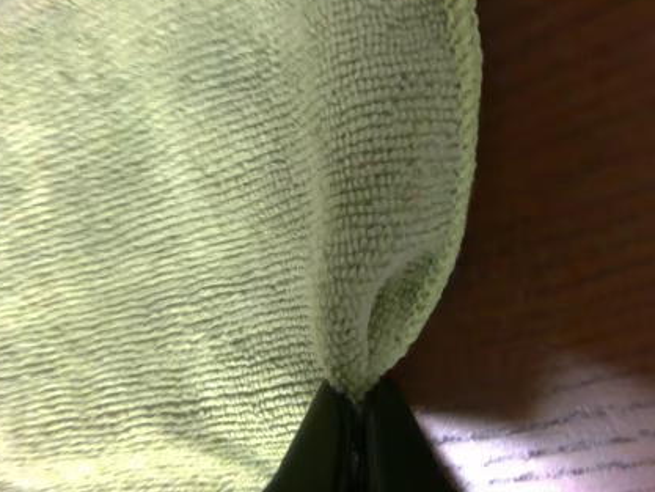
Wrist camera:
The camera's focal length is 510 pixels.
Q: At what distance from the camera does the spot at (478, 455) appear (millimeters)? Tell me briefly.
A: Looks like 101 mm.
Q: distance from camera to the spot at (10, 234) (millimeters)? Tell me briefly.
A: Close to 127 mm.
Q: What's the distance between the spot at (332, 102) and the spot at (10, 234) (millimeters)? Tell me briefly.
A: roughly 90 mm
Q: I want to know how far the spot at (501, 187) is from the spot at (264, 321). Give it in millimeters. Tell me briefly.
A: Looks like 53 mm.
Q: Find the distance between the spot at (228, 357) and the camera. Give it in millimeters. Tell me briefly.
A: Its depth is about 109 mm.
